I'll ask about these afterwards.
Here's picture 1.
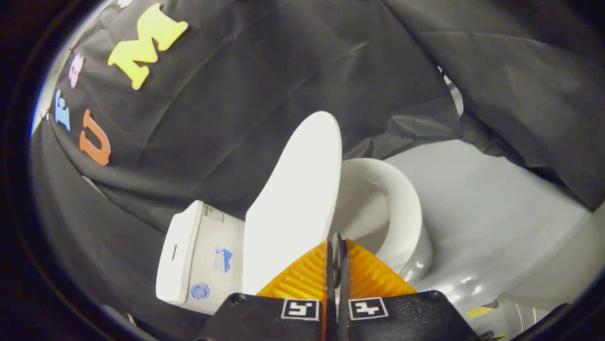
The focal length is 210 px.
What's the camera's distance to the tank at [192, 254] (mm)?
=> 408mm
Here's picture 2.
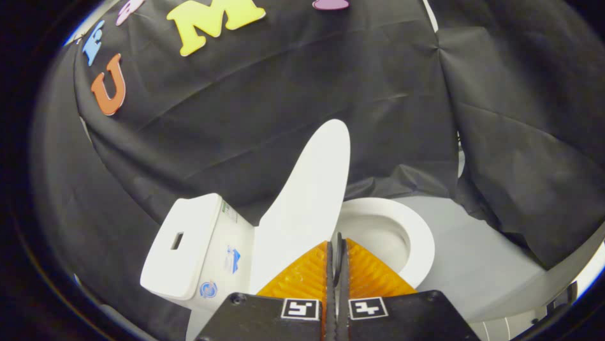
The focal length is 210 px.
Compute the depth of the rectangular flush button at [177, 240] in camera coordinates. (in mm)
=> 434mm
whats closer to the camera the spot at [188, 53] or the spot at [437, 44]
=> The spot at [437, 44]
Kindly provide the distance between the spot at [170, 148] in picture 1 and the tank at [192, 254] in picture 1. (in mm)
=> 714mm
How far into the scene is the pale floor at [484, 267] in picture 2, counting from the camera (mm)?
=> 492mm
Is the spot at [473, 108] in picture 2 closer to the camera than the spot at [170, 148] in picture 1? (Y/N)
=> Y
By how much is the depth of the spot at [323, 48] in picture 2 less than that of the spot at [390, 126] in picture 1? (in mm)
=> 251mm
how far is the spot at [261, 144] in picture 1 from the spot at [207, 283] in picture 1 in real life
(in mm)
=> 735mm
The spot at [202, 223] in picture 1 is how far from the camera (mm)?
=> 510mm
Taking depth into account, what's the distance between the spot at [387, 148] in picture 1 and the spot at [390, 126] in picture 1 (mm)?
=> 134mm
